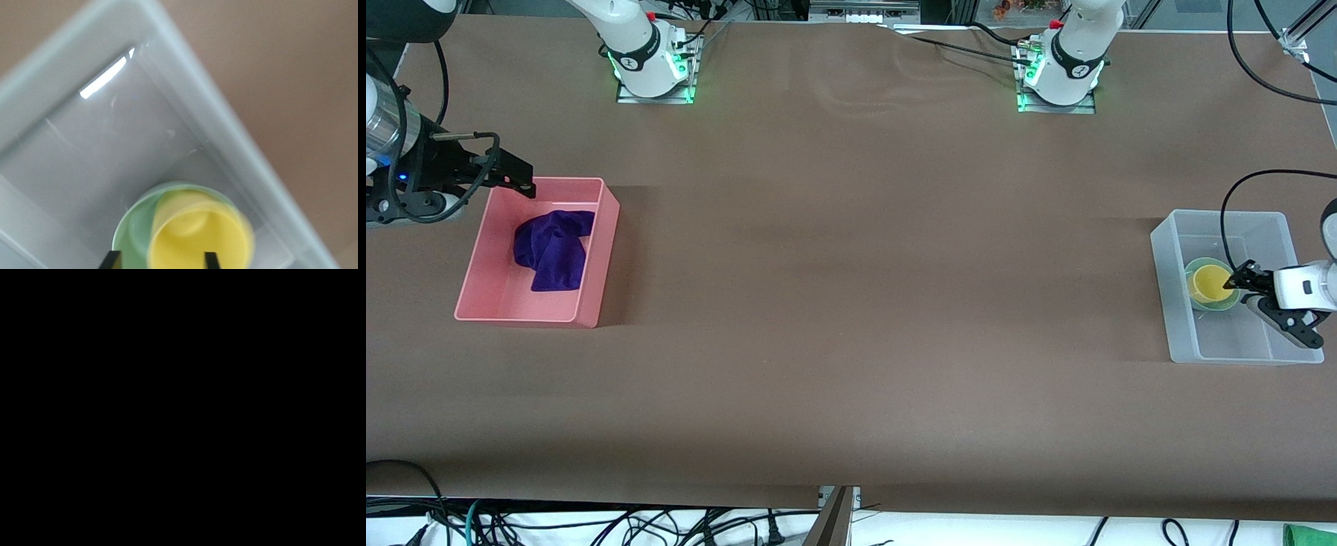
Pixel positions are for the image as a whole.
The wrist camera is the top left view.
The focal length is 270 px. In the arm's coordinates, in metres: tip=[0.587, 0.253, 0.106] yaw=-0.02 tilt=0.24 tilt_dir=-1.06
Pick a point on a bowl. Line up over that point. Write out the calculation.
Bowl: at (137, 230)
Where the gripper would land: (157, 214)
Offset right in the image ≈ -0.020 m
Offset up in the image ≈ -0.036 m
Image right, in the arm's axes = (cos(yaw), sin(yaw)) = (cos(-0.02), sin(-0.02)) = (1.000, -0.020)
Image up, in the arm's axes = (-sin(yaw), cos(yaw)) = (0.020, 1.000)
Move = offset right × image right + offset up × image up = -0.020 × (1.000, -0.020) + (-0.036) × (0.020, 1.000) = (-0.021, -0.036) m
New position = tip + move = (0.587, 0.253) + (-0.021, -0.036) = (0.566, 0.217) m
Length of the move = √((-0.021)² + (-0.036)²) = 0.042 m
Lined up before the move (within 0.02 m)? 0.042 ≥ 0.02, so no
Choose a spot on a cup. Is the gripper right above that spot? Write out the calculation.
Cup: at (198, 252)
Where the gripper would land: (157, 214)
Offset right in the image ≈ 0.034 m
Offset up in the image ≈ -0.036 m
Image right, in the arm's axes = (cos(yaw), sin(yaw)) = (cos(-0.02), sin(-0.02)) = (1.000, -0.020)
Image up, in the arm's axes = (-sin(yaw), cos(yaw)) = (0.020, 1.000)
Move = offset right × image right + offset up × image up = 0.034 × (1.000, -0.020) + (-0.036) × (0.020, 1.000) = (0.033, -0.037) m
New position = tip + move = (0.587, 0.253) + (0.033, -0.037) = (0.620, 0.216) m
Length of the move = √(0.033² + (-0.037)²) = 0.050 m
Lined up (within 0.02 m)? 0.050 ≥ 0.02, so no
